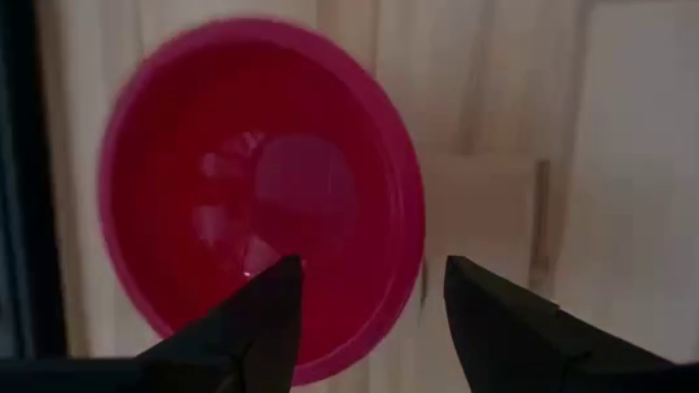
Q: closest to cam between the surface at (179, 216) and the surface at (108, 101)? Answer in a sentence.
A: Depth-wise, of the surface at (179, 216) and the surface at (108, 101), the nearer is the surface at (179, 216).
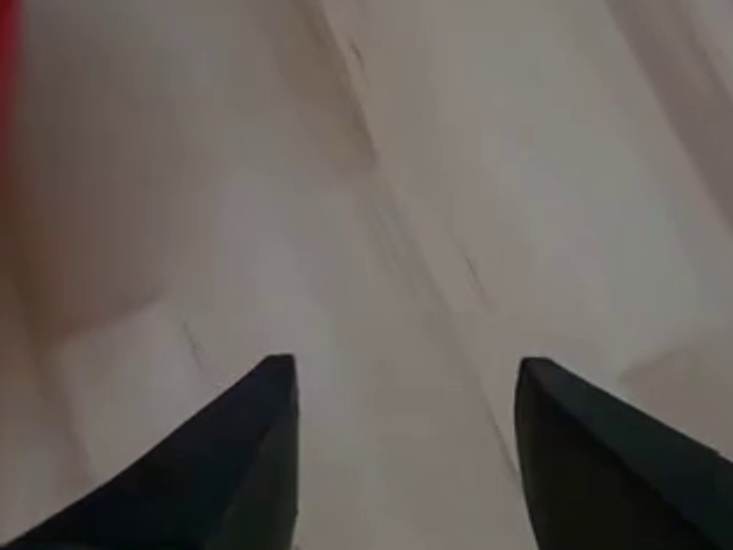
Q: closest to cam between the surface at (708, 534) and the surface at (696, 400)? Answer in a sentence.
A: Depth-wise, of the surface at (708, 534) and the surface at (696, 400), the nearer is the surface at (708, 534).
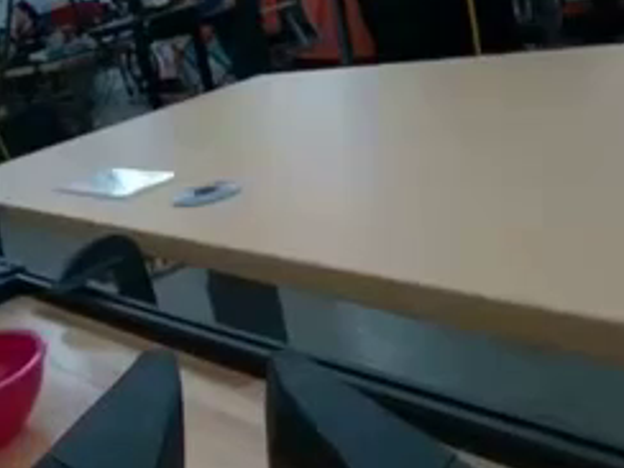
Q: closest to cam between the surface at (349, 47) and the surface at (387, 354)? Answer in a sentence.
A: Depth-wise, of the surface at (349, 47) and the surface at (387, 354), the nearer is the surface at (387, 354).
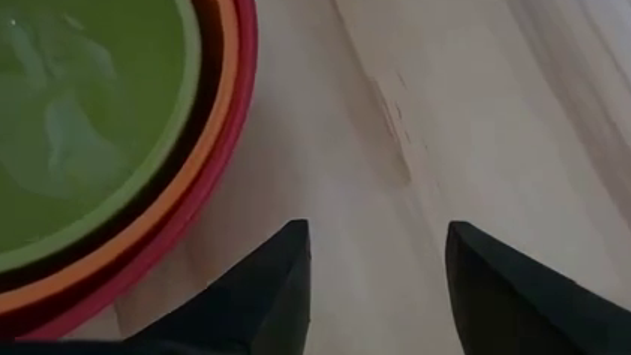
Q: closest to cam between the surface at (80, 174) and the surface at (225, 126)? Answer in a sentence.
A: Depth-wise, of the surface at (80, 174) and the surface at (225, 126), the nearer is the surface at (225, 126).
